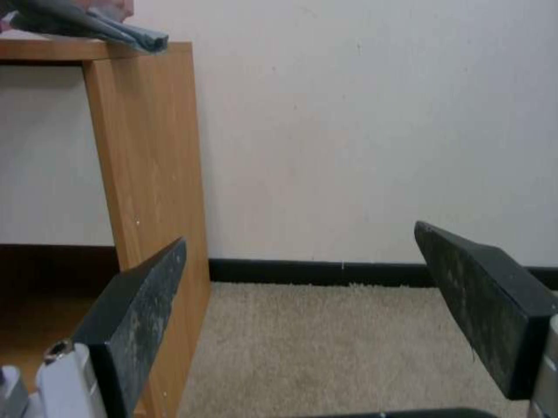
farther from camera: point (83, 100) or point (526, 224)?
point (526, 224)
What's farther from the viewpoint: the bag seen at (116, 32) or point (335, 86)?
point (335, 86)
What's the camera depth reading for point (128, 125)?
approximately 33.0 centimetres
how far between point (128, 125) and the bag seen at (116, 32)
approximately 7.7 centimetres
